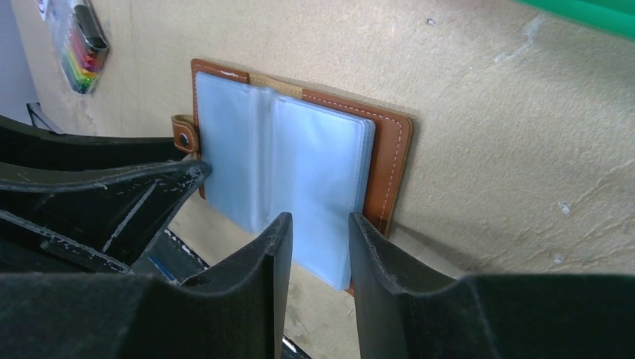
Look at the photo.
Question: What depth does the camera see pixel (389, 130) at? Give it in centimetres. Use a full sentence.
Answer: The camera sees pixel (389, 130) at a depth of 13.4 cm.

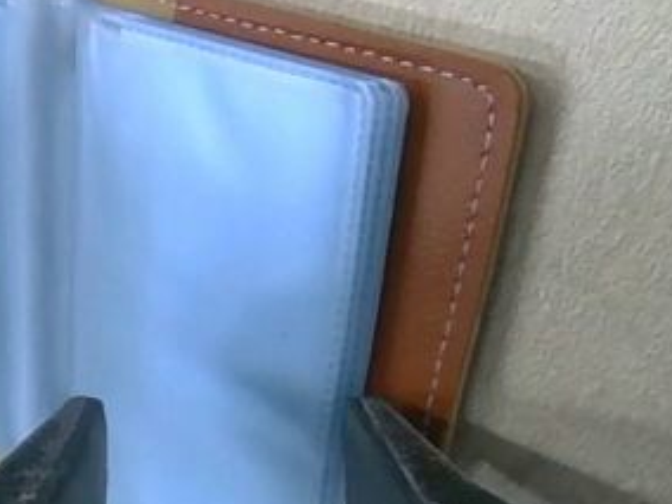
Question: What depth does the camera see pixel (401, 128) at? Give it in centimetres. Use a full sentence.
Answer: The camera sees pixel (401, 128) at a depth of 13.9 cm.

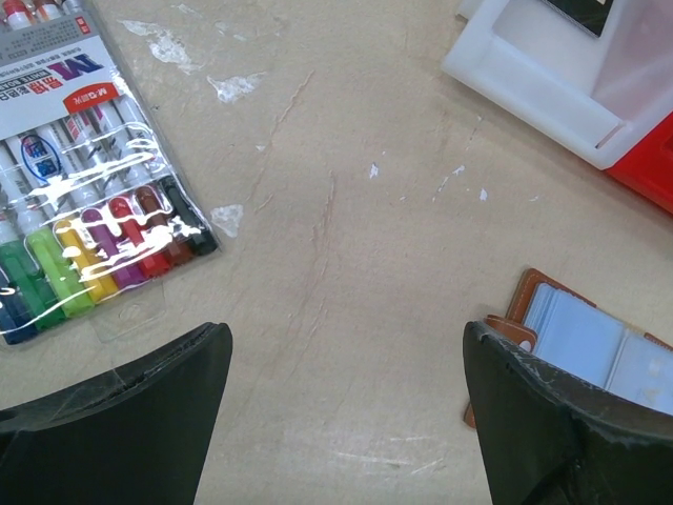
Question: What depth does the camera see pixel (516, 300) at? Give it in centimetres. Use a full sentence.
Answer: The camera sees pixel (516, 300) at a depth of 26.9 cm.

